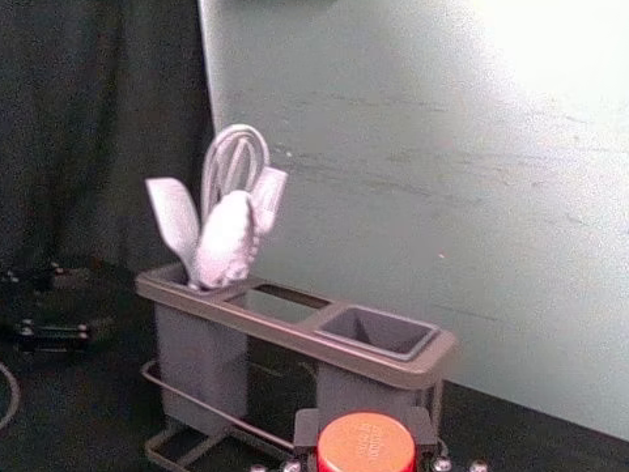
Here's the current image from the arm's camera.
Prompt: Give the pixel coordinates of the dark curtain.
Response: (51,94)

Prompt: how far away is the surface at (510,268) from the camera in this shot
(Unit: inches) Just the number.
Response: 31.5

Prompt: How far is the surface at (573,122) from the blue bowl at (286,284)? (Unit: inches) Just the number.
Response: can't see any blue bowl

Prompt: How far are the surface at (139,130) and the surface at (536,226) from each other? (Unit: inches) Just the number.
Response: 28.4

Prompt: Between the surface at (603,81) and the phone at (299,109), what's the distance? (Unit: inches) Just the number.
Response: not visible

